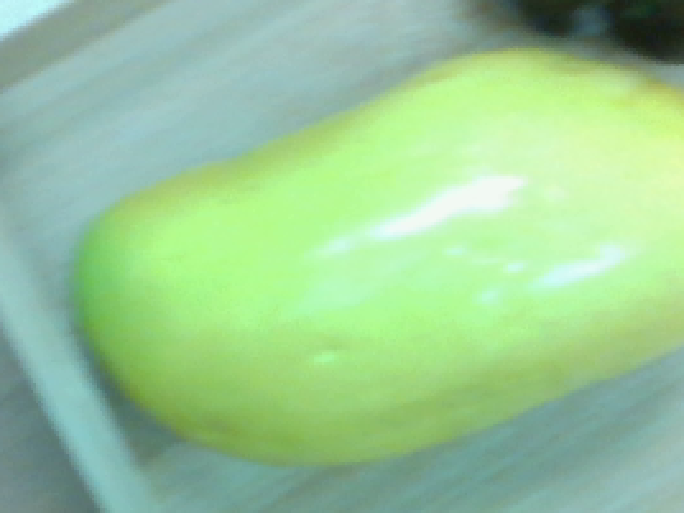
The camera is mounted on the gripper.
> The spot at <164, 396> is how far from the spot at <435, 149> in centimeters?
6.2 cm
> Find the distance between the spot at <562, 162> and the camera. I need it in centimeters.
26.0 cm
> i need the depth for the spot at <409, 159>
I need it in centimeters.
25.8 cm
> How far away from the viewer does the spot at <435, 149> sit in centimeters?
25.9 cm
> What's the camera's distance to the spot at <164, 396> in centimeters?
26.4 cm
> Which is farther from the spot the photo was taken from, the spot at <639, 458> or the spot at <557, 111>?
The spot at <639, 458>
